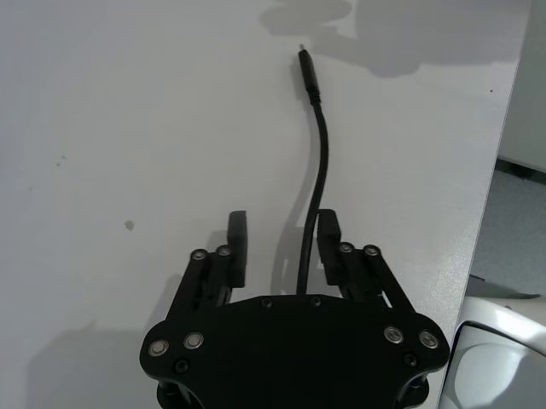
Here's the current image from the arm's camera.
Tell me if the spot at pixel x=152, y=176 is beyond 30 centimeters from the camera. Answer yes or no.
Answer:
no
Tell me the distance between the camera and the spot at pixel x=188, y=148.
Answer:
~22.3 centimeters
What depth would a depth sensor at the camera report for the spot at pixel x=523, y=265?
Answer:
~83.8 centimeters
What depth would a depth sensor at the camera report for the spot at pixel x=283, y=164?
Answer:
~22.8 centimeters
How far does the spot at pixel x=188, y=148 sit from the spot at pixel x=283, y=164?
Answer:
~6.4 centimeters
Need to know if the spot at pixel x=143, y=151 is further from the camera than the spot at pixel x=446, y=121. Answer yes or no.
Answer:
no
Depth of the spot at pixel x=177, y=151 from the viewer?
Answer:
~22.1 centimeters
